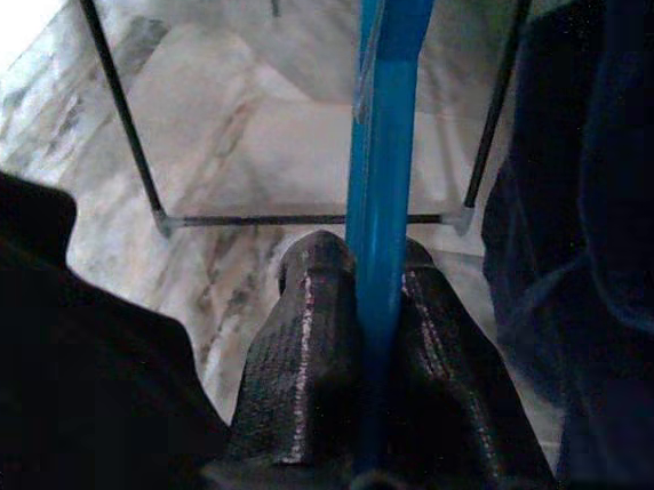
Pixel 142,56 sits 987 millimetres from the camera.
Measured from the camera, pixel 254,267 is 827 millimetres away.
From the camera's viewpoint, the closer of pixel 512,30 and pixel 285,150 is pixel 512,30.
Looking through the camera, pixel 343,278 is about 69 millimetres away.
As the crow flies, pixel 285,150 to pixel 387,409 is 861 millimetres.
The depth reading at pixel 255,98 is 944 millimetres.
